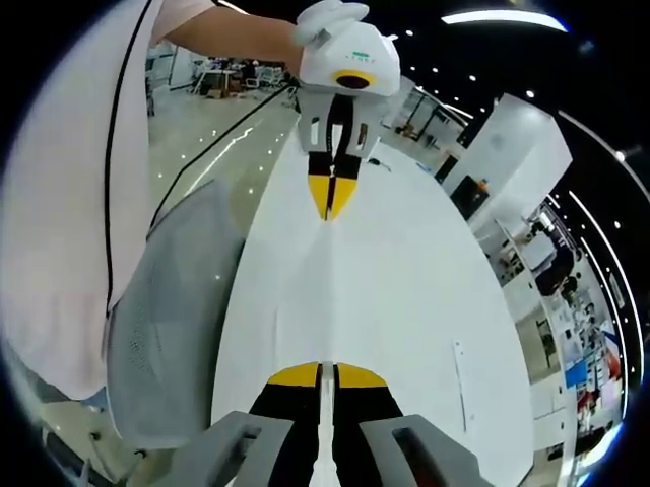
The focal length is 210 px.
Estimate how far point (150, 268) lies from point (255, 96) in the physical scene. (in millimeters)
5931 mm.
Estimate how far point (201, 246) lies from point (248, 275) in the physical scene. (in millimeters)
114 mm.
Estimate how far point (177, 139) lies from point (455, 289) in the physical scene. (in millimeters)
3564 mm.
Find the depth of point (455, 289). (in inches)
25.7 in.
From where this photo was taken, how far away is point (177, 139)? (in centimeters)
217.8 cm.
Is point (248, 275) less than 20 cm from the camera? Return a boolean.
False
